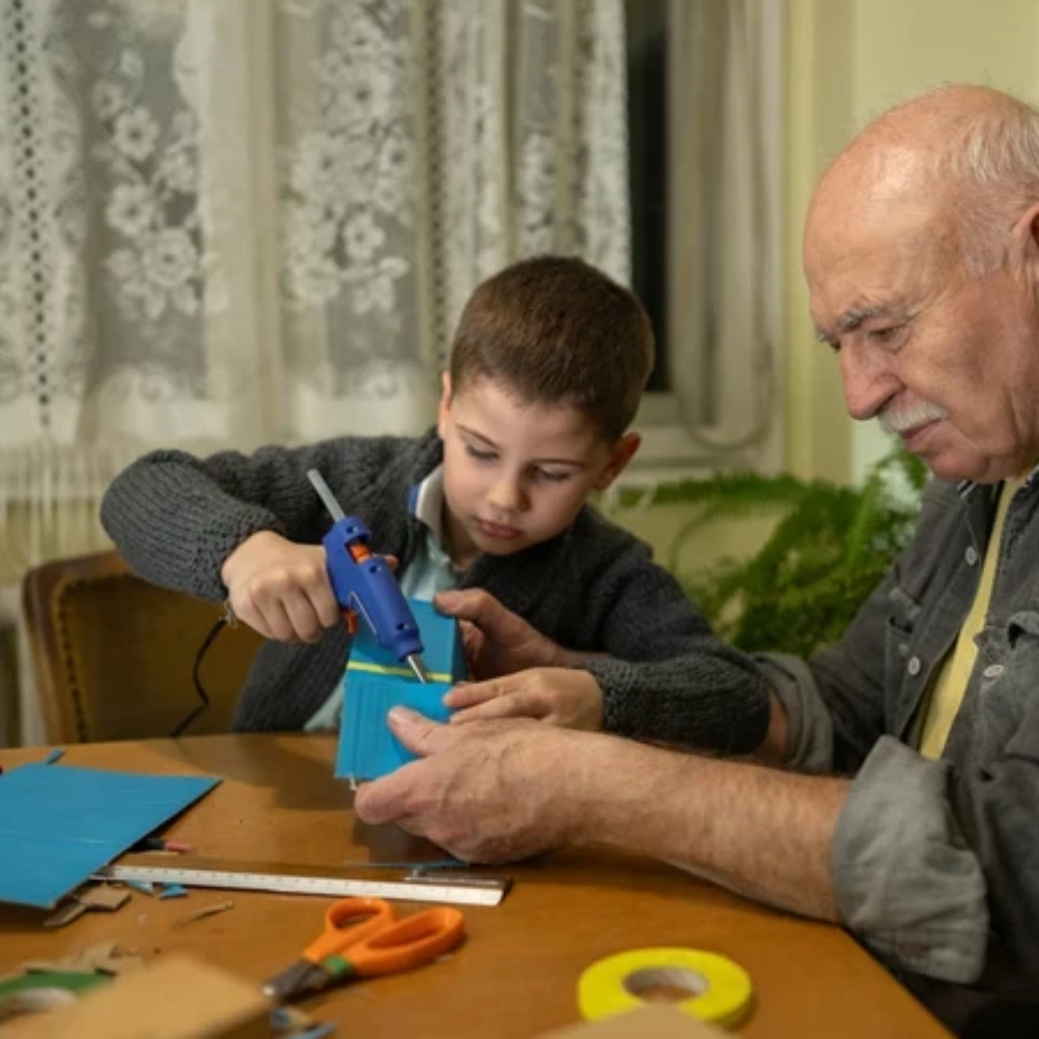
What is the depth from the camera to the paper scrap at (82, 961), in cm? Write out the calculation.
Edge pixels: (30, 960), (142, 966)
Real size across the line of sight: about 7.3 cm
Size in pixels = sqrt((142 - 30)^2 + (966 - 960)^2) = 112 px
Focal length: about 1470 px
Distance = focal length * real size / size in pixels = 1470 * 7.3 / 112 = 95.8 cm
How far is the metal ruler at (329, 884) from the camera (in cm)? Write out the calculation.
Edge pixels: (106, 872), (506, 890)
Real size across the line of sight: about 30.0 cm
Size in pixels = sqrt((506 - 106)^2 + (890 - 872)^2) = 400 px
Distance = focal length * real size / size in pixels = 1470 * 30.0 / 400 = 110.2 cm
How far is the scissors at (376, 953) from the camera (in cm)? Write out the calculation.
Edge pixels: (264, 984), (465, 927)
Real size across the line of sight: about 13.8 cm
Size in pixels = sqrt((465 - 264)^2 + (984 - 927)^2) = 209 px
Distance = focal length * real size / size in pixels = 1470 * 13.8 / 209 = 97.1 cm
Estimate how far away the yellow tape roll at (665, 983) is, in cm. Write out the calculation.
Edge pixels: (577, 981), (754, 990)
Real size across the line of sight: about 11.2 cm
Size in pixels = sqrt((754 - 577)^2 + (990 - 981)^2) = 177 px
Distance = focal length * real size / size in pixels = 1470 * 11.2 / 177 = 93.0 cm
